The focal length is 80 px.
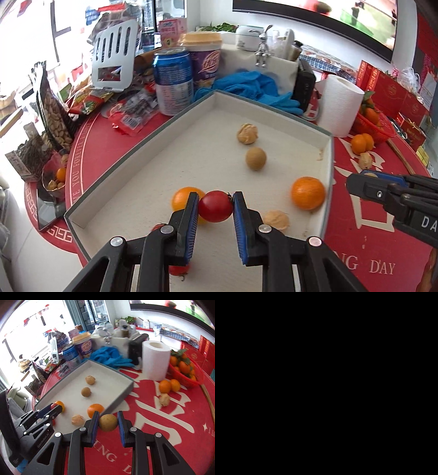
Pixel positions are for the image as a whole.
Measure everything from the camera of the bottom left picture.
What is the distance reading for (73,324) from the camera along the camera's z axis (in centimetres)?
165.3

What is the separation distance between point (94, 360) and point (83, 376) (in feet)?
0.248

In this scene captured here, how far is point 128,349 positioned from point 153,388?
151mm

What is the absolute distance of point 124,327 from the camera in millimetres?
194

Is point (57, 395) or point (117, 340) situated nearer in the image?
point (117, 340)

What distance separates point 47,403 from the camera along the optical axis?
25.0cm

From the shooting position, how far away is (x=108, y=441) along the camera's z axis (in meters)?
0.149

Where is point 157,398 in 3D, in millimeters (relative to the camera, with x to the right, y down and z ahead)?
(123, 17, 182)

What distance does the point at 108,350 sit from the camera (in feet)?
0.897

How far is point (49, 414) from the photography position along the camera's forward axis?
5.24 inches

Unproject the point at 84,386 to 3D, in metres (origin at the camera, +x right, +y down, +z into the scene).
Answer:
(-0.075, -0.018, 0.257)

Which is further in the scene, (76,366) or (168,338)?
(168,338)

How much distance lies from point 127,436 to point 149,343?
220 mm

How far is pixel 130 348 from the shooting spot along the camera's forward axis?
0.765 ft

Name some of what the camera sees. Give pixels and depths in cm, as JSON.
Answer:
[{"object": "tray", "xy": [125, 392], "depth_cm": 18.6}, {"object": "brown longan", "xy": [108, 422], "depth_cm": 9.8}]

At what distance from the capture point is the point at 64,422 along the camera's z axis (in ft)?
0.625

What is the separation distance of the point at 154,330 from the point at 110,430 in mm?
1633

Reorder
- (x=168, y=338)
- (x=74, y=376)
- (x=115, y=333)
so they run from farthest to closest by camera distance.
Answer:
(x=168, y=338) → (x=74, y=376) → (x=115, y=333)
